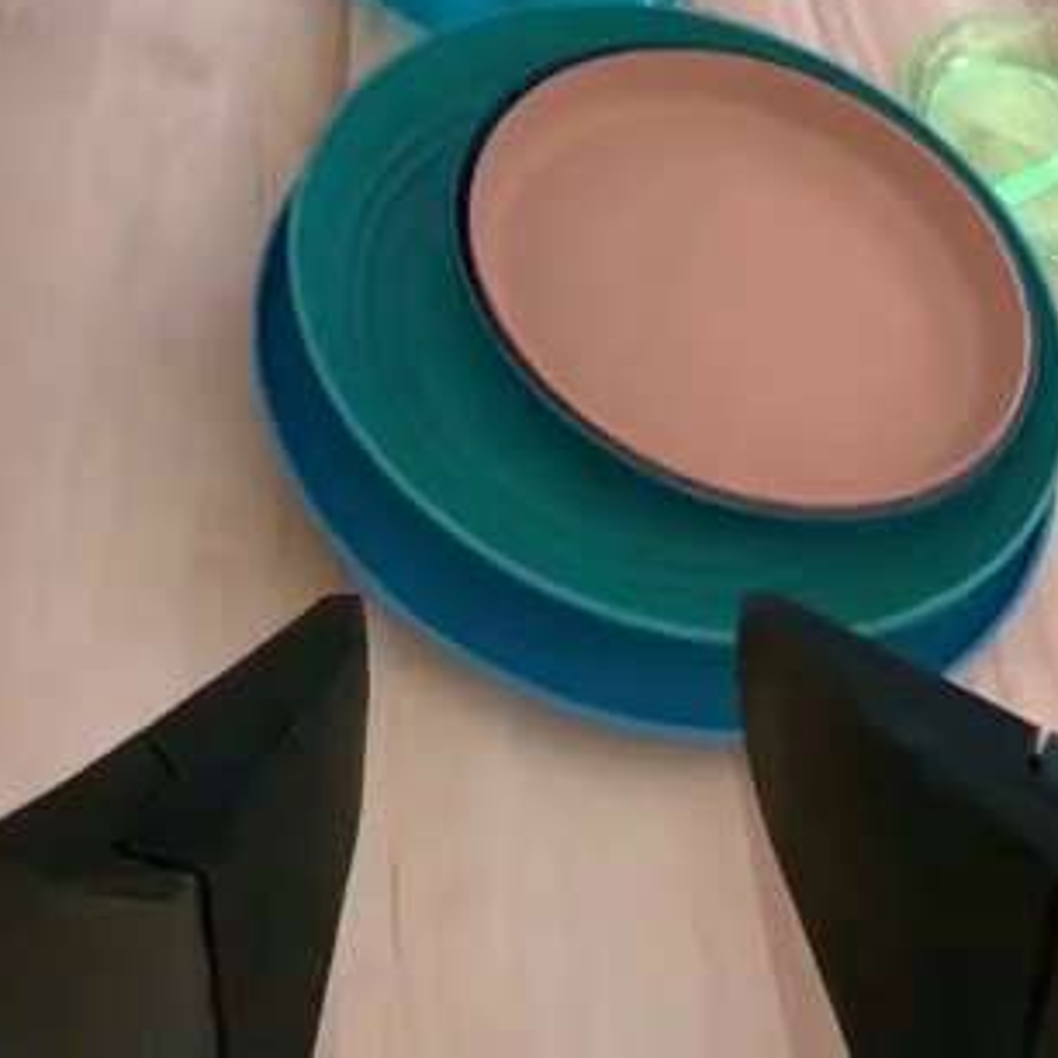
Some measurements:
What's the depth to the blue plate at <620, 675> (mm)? 297mm
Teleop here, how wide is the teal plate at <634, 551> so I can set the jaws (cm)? 24.6cm
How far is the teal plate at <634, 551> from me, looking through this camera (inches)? 11.7in
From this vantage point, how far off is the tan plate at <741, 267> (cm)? 36.7cm
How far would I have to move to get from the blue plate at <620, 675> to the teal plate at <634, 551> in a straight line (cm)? 3.3cm
